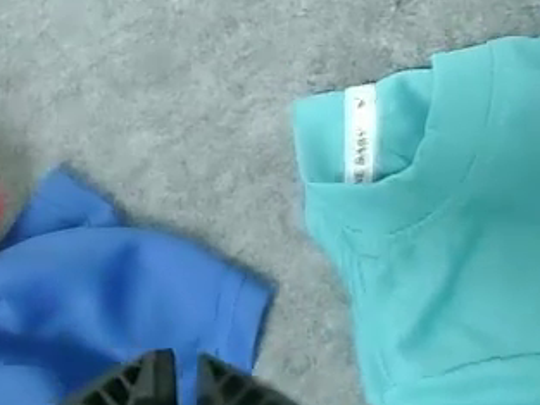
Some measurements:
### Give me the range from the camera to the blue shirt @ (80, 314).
0.280 m

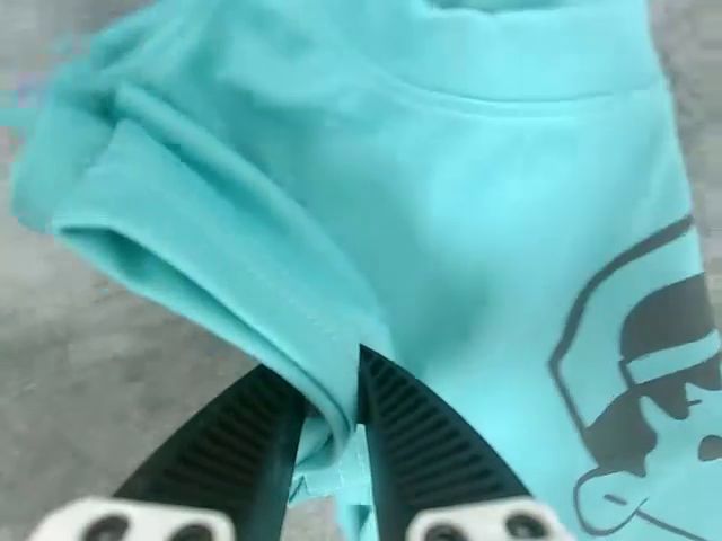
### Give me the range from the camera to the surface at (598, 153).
0.134 m

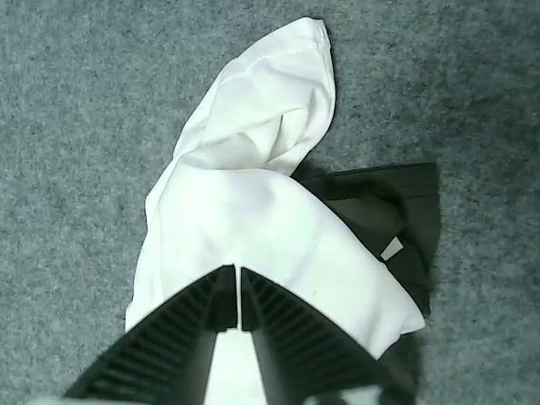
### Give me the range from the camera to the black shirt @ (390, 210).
0.233 m

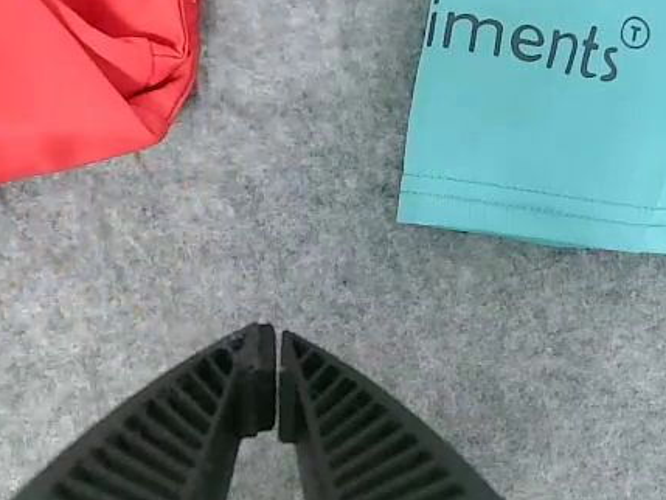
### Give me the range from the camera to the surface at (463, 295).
0.274 m

